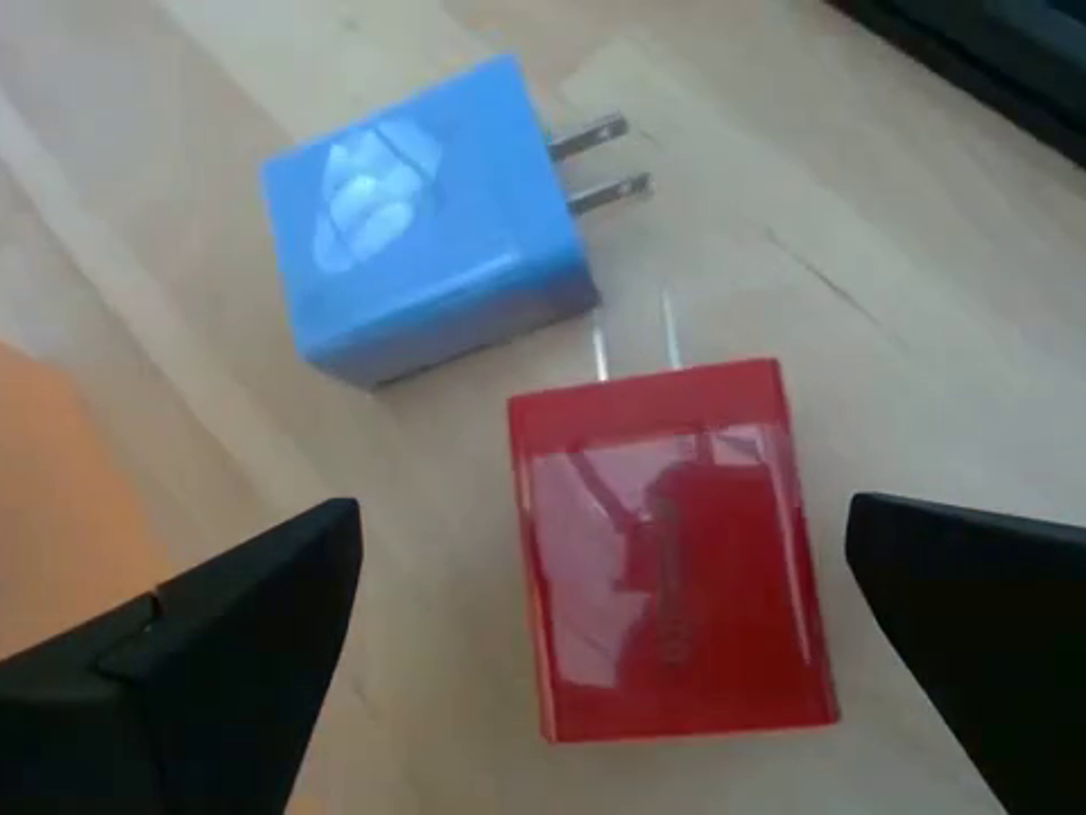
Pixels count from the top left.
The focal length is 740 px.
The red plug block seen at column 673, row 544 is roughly 4 cm across.
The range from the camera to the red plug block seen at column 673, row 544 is 11 cm.
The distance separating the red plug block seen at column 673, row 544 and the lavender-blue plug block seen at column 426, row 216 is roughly 7 cm.
